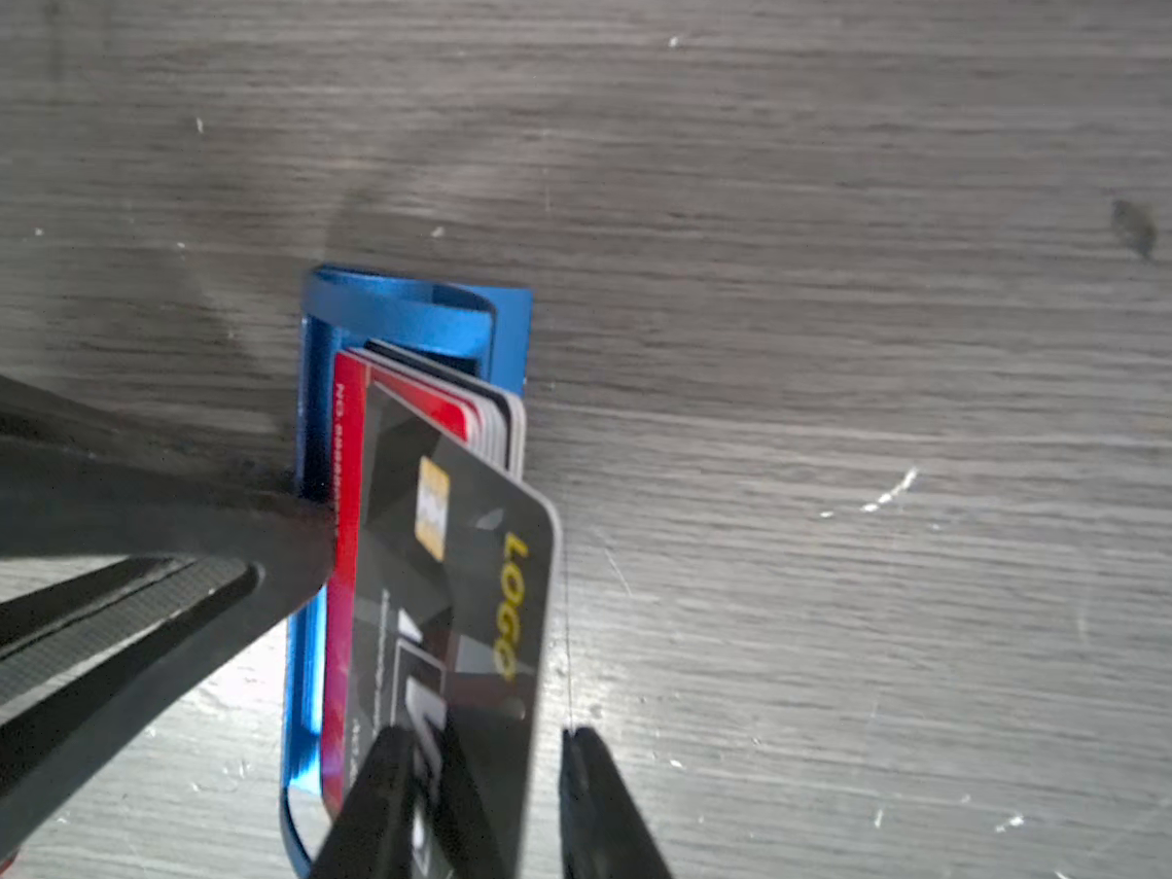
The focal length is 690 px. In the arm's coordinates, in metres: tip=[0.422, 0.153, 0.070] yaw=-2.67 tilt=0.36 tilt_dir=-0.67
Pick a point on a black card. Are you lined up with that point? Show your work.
Black card: pixel (460, 595)
Spot straight below the gripper: (515, 758)
Offset right in the picture ≈ -0.008 m
Offset up in the picture ≈ 0.022 m
Picture right, in the arm's axes = (cos(yaw), sin(yaw)) = (cos(-2.67), sin(-2.67)) = (-0.891, -0.454)
Picture up, in the arm's axes = (-sin(yaw), cos(yaw)) = (0.454, -0.891)
Move = offset right × picture right + offset up × picture up = -0.008 × (-0.891, -0.454) + 0.022 × (0.454, -0.891) = (0.017, -0.016) m
Target = tip + move = (0.422, 0.153) + (0.017, -0.016) = (0.439, 0.137) m
Distance to move = √(0.017² + (-0.016)²) = 0.023 m
Lined up (within 0.02 m)? 0.023 ≥ 0.02, so no
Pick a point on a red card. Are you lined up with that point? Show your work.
Red card: pixel (347, 595)
Spot straight below the gripper: (515, 758)
Offset right in the picture ≈ -0.034 m
Offset up in the picture ≈ 0.008 m
Picture right, in the arm's axes = (cos(yaw), sin(yaw)) = (cos(-2.67), sin(-2.67)) = (-0.891, -0.454)
Picture up, in the arm's axes = (-sin(yaw), cos(yaw)) = (0.454, -0.891)
Move = offset right × picture right + offset up × picture up = -0.034 × (-0.891, -0.454) + 0.008 × (0.454, -0.891) = (0.034, 0.008) m
Target = tip + move = (0.422, 0.153) + (0.034, 0.008) = (0.456, 0.161) m
Distance to move = √(0.034² + 0.008²) = 0.035 m
Lined up (within 0.02 m)? 0.035 ≥ 0.02, so no
